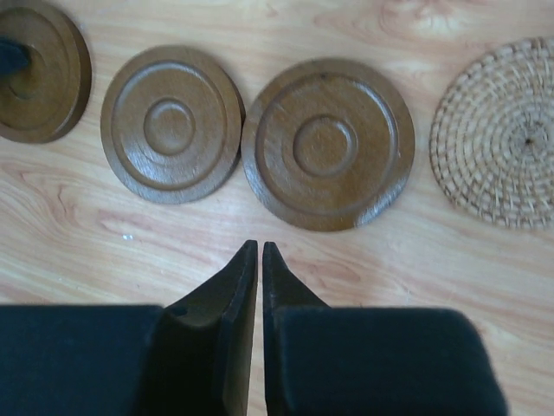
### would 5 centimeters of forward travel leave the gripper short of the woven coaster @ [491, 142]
yes

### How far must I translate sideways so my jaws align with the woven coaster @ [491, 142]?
0.134 meters right

